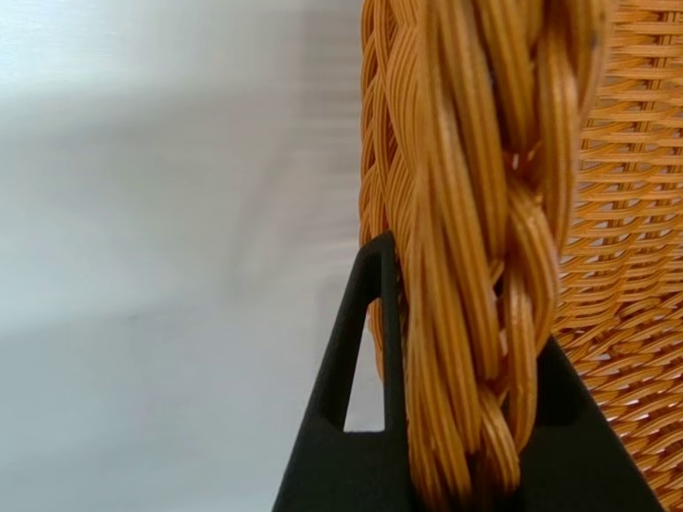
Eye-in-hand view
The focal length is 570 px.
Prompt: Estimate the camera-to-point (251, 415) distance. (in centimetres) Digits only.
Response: 19.1

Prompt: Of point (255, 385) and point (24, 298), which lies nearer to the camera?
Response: point (24, 298)

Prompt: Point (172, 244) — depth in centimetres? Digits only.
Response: 16.8

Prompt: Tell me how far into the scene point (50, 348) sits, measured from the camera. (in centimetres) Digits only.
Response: 16.1

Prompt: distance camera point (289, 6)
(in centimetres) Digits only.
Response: 16.5

